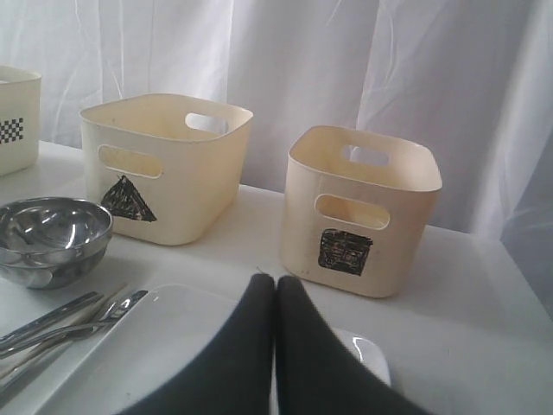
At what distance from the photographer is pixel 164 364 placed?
0.362 meters

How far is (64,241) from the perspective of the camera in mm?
459

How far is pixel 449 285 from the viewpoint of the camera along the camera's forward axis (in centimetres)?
54.9

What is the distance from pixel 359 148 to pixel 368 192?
0.274 meters

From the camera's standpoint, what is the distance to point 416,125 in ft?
2.486

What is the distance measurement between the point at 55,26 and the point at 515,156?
2.882 ft

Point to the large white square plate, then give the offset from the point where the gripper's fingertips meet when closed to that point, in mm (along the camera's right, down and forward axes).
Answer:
(156,337), offset (-108, 104, 270)

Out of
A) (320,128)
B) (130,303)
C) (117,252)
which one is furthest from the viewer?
(320,128)

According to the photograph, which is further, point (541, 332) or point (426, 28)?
point (426, 28)

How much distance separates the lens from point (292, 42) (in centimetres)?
74.7

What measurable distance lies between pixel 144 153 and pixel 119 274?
13.8 cm

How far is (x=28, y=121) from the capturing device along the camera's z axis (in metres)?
0.653

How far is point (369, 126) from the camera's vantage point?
772 mm

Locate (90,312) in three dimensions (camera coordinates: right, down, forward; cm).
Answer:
(-17.6, 11.7, 40.7)

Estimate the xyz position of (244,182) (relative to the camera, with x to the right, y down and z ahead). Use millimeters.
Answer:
(-64, -12, 860)

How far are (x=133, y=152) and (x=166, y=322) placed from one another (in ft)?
0.646

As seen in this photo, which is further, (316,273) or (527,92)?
(527,92)

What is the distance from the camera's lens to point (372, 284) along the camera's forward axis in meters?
0.485
